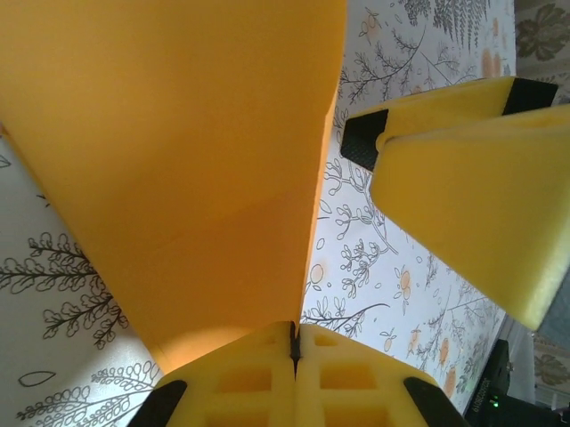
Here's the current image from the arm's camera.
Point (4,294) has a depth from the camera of 7.8 cm.
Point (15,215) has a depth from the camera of 7.9 cm.
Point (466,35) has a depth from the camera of 29.7 cm.
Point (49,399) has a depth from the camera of 8.5 cm.
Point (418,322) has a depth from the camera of 24.6 cm.
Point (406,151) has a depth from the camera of 7.1 cm.
